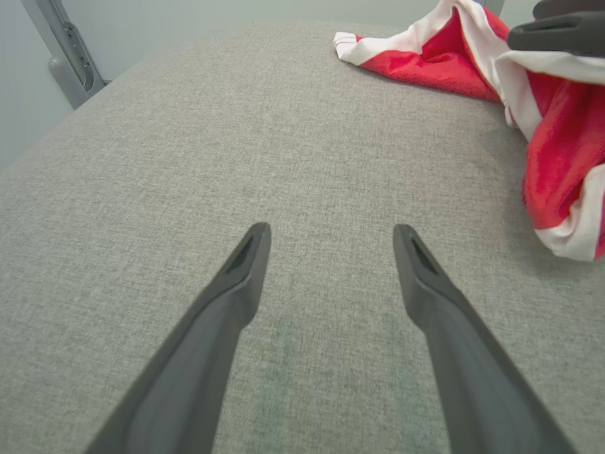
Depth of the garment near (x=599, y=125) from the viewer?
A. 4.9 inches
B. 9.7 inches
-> A.
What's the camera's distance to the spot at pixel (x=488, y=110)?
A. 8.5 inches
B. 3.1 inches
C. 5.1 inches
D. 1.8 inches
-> A.
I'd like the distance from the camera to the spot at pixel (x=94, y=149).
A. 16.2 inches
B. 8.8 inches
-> B.
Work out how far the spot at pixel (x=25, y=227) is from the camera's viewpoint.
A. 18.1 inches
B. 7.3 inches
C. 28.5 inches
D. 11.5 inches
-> B.
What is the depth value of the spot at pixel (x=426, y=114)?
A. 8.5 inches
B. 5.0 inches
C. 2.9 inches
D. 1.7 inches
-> A.
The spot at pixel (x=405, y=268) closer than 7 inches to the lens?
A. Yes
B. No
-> A.
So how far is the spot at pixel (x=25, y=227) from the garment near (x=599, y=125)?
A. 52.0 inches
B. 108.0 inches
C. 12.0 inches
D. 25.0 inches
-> C.
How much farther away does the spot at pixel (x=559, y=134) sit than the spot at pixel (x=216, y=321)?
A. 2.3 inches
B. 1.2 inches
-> A.
